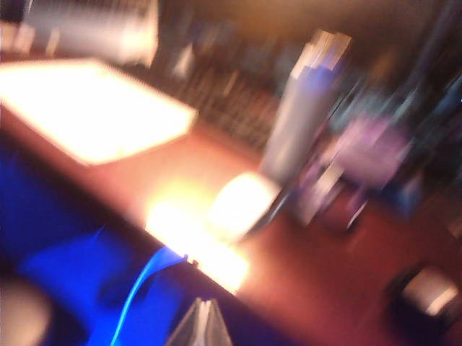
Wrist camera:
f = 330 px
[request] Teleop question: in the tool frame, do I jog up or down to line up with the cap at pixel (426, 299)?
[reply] down
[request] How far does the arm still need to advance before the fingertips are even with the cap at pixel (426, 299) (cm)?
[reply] 16.3 centimeters
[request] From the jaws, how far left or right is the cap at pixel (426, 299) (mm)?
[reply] right: 196 millimeters
